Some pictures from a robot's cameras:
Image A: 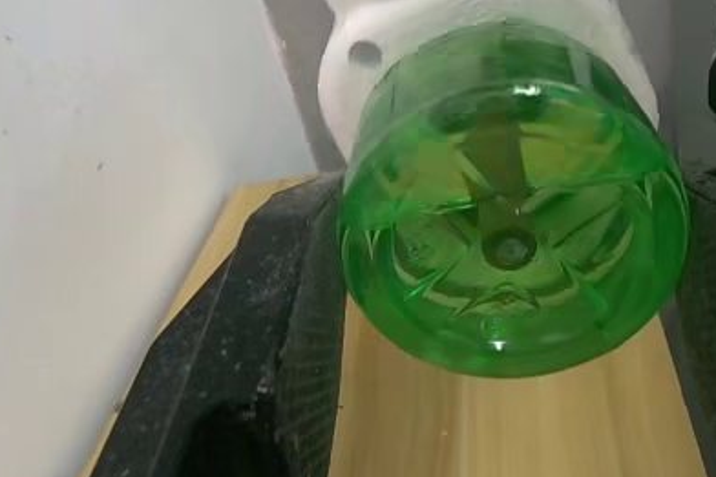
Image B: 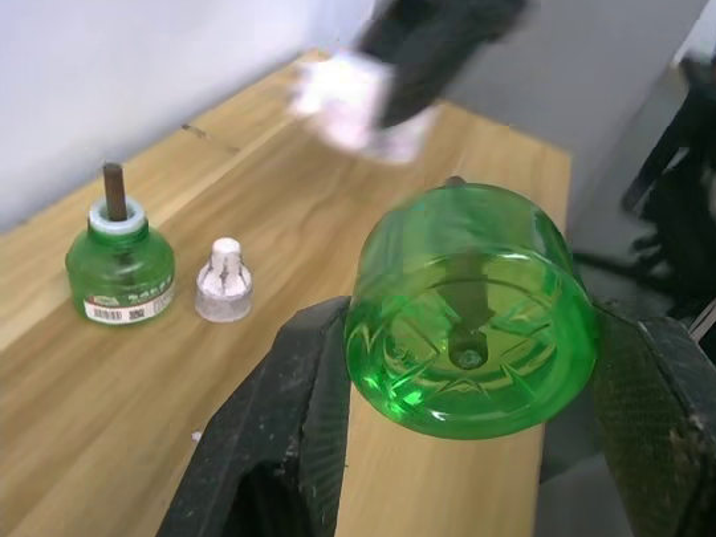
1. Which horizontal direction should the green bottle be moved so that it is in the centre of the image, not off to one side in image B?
Left
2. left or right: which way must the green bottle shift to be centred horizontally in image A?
Left
